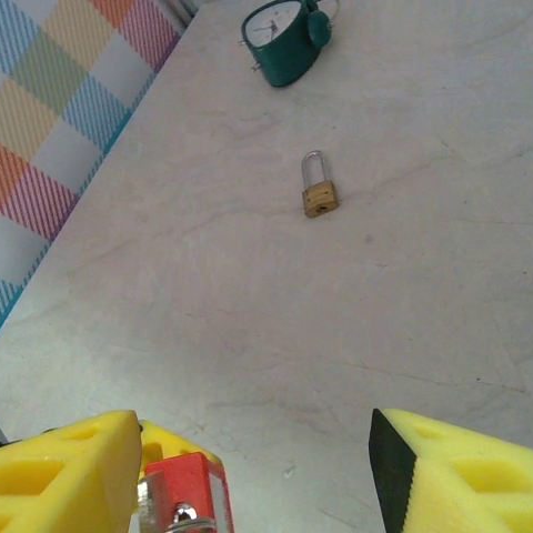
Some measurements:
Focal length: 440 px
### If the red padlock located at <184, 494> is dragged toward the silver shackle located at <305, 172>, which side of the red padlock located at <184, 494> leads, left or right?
right

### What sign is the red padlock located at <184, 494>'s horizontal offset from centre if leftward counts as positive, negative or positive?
positive

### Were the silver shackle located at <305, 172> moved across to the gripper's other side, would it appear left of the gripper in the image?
yes

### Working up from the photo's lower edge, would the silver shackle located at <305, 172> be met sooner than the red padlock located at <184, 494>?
no

